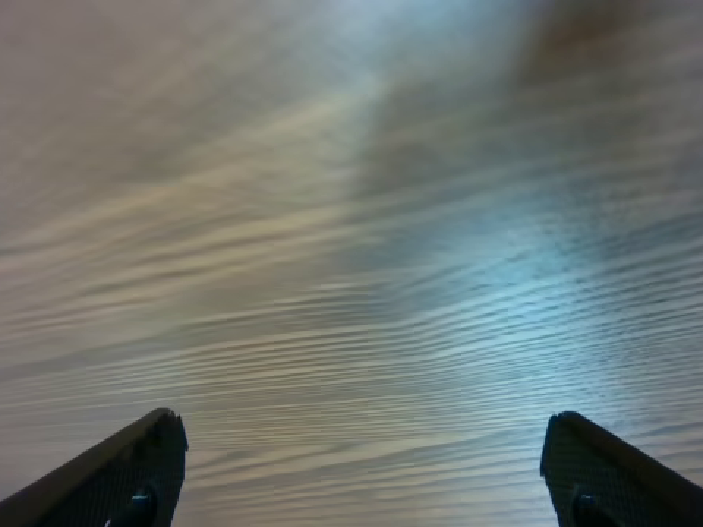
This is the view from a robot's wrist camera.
[INFO] depth of the spot at pixel (x=21, y=415): 33.4 cm
[INFO] the spot at pixel (x=558, y=131) distance to camera: 13.8 cm
[INFO] the spot at pixel (x=154, y=120) depth beyond the spot at pixel (x=590, y=50): 5.1 cm
[INFO] the spot at pixel (x=314, y=220) z distance from camera: 17.9 cm
[INFO] the spot at pixel (x=677, y=359) camera range: 16.7 cm
[INFO] dist the spot at pixel (x=314, y=220) to the spot at pixel (x=462, y=476): 15.2 cm
[INFO] depth at the spot at pixel (x=462, y=476): 23.5 cm
[INFO] estimated 3D distance, the spot at pixel (x=558, y=131) to the spot at pixel (x=590, y=50): 2.3 cm
